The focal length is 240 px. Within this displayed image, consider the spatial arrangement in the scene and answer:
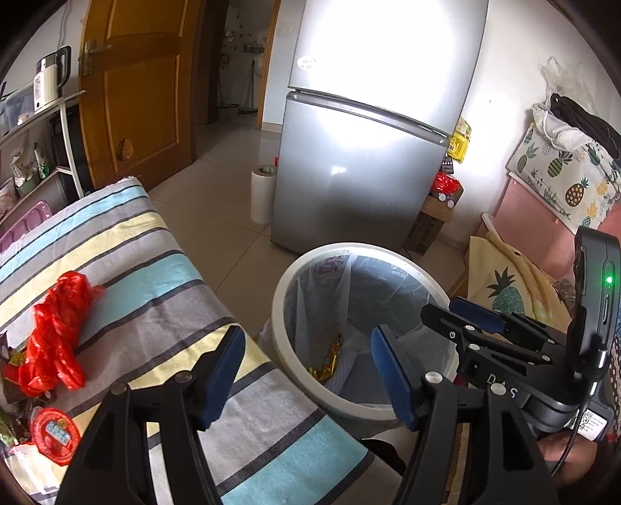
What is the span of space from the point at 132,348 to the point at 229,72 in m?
3.464

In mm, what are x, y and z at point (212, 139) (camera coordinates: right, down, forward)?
(-890, -1203, 1890)

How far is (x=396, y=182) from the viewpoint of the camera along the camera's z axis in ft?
2.044

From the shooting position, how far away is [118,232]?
0.741 feet

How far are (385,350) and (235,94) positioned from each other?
3.617 meters

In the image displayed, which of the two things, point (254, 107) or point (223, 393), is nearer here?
point (223, 393)

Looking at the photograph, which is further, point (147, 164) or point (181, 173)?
point (181, 173)

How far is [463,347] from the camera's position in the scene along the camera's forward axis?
112 millimetres

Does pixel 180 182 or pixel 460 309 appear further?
pixel 180 182

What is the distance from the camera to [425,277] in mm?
316

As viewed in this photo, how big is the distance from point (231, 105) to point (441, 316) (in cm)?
336.4

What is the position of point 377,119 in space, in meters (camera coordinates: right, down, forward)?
(0.184, -0.387, 0.520)

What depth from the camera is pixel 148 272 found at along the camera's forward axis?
19.7cm

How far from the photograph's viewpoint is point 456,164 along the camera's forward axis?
3.015ft

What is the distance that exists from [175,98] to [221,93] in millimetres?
1830

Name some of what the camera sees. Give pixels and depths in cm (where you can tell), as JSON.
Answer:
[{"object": "gold wrapper", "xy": [330, 359], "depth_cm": 40.0}, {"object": "white round bin", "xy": [285, 310]}, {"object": "red plastic bag", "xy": [54, 333]}, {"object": "white paper roll", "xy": [262, 194], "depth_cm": 97.0}, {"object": "silver fridge", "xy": [360, 163], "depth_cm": 62.2}, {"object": "red round lid", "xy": [54, 429]}]

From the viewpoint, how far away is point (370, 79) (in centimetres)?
45.6

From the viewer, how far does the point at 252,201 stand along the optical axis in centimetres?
103.0
